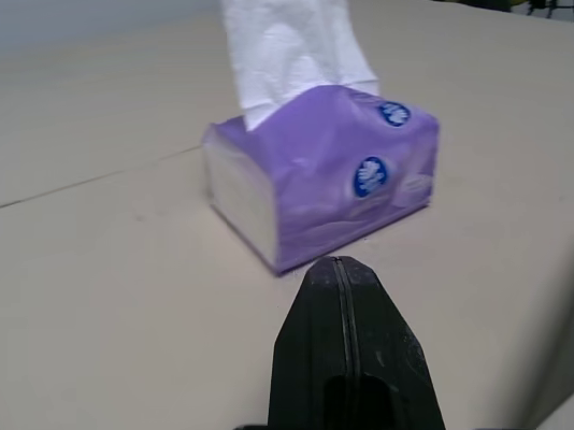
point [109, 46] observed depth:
72.6 centimeters.
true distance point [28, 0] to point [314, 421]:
123.7 centimeters.
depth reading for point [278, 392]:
7.6 centimeters.
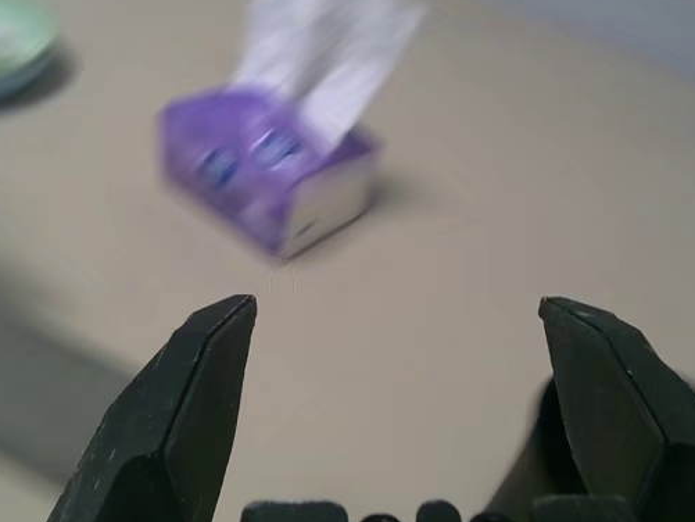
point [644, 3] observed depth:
88.5 centimeters.
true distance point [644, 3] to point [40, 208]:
93.4 centimeters.
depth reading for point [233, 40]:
68.8 centimeters.
